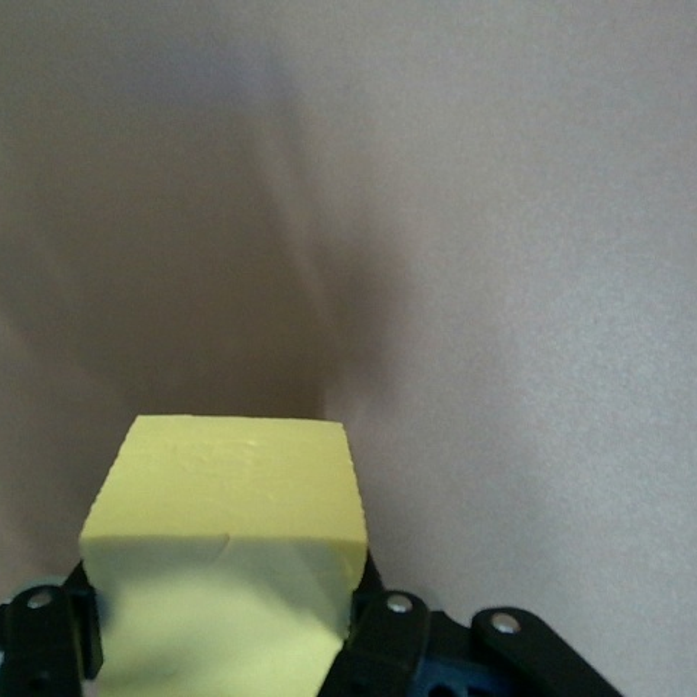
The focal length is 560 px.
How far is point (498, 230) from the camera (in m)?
0.161
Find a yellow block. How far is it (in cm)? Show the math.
Position in the image: (225, 530)
Edges: (82, 556), (365, 556)
Size in pixels = 365 − 82 = 283 px
Actual size ≈ 5.9 cm
Depth = focal length × actual size ÷ size in pixels = 560 × 5.9 ÷ 283 = 11.7 cm
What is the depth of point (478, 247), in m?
0.163
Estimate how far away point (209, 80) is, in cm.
16.5
